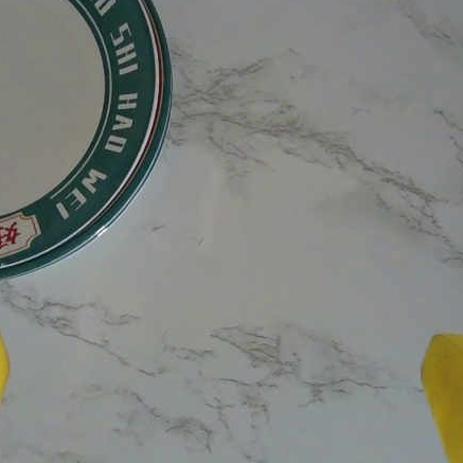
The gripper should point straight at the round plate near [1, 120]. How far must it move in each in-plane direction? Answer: Jog 11.0 cm left and 1.5 cm up.
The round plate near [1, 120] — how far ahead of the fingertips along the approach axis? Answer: Around 13.8 cm forward.
